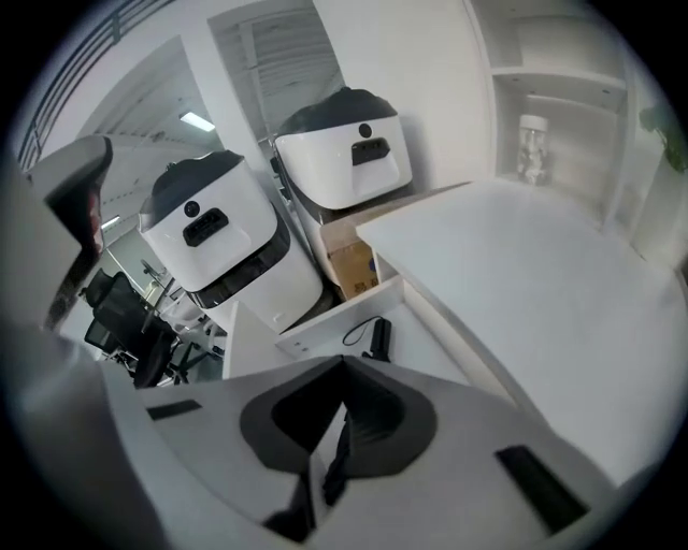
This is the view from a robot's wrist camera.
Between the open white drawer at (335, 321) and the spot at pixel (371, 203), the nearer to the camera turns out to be the open white drawer at (335, 321).
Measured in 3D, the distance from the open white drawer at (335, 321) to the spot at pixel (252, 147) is 1264 millimetres.
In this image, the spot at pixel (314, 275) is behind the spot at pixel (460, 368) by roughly 595 millimetres.
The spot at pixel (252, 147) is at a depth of 837 millimetres.
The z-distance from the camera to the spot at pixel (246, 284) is 593 millimetres.
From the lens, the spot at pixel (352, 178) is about 532 millimetres away.
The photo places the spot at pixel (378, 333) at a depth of 285 millimetres.
